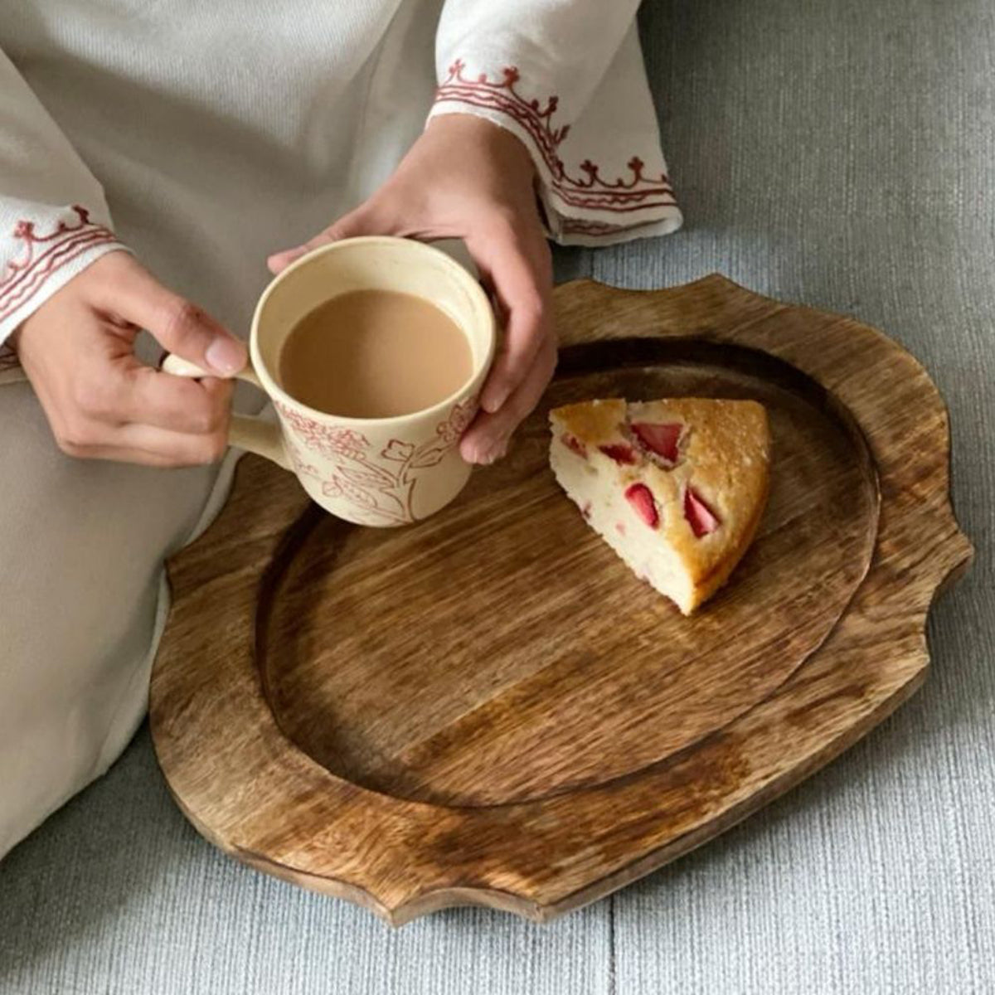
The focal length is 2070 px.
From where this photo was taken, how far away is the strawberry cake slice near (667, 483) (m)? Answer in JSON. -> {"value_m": 0.809}
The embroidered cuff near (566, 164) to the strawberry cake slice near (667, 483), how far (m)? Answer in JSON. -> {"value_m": 0.180}
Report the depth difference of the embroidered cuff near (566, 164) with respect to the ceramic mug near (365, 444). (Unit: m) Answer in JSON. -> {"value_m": 0.206}
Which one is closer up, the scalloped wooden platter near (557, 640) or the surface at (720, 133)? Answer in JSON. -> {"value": "scalloped wooden platter near (557, 640)"}
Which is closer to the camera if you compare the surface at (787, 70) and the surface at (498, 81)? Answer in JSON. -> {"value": "surface at (498, 81)"}
